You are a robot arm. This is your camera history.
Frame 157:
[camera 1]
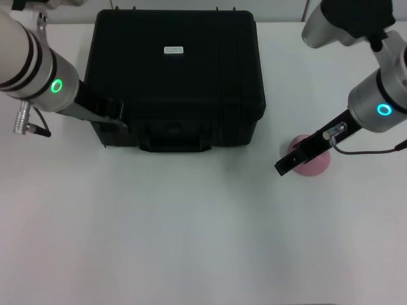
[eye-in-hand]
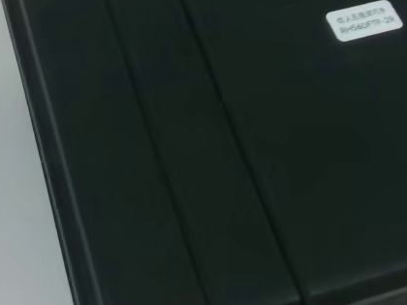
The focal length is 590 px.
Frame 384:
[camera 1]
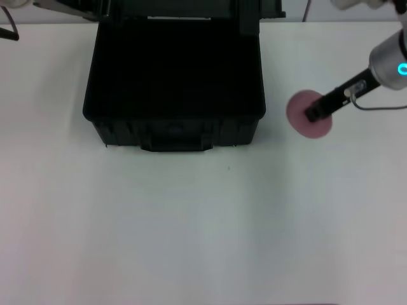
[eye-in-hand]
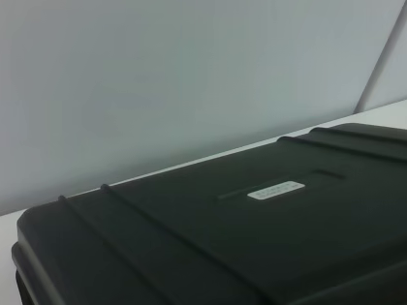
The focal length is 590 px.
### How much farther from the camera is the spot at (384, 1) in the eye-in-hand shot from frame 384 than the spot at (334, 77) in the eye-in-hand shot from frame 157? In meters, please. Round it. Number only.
0.31

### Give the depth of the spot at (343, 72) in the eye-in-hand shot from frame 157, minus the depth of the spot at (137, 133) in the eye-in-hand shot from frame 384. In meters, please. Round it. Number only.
-0.29

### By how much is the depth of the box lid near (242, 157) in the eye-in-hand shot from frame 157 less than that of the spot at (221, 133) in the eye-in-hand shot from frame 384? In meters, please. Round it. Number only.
0.36

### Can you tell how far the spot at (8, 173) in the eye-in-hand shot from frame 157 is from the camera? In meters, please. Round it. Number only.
0.33

